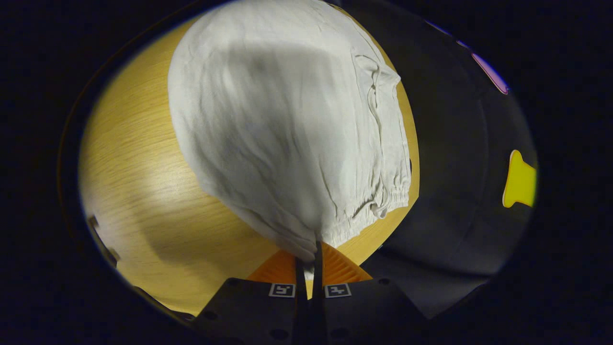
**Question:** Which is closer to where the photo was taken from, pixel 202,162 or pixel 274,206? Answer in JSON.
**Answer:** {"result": "pixel 202,162"}

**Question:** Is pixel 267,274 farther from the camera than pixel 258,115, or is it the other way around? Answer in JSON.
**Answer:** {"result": "pixel 258,115"}

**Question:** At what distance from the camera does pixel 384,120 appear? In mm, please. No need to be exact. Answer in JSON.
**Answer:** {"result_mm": 201}

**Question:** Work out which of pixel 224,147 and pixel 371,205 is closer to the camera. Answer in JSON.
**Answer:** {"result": "pixel 224,147"}

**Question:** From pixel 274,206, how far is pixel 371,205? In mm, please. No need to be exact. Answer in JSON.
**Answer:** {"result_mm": 120}

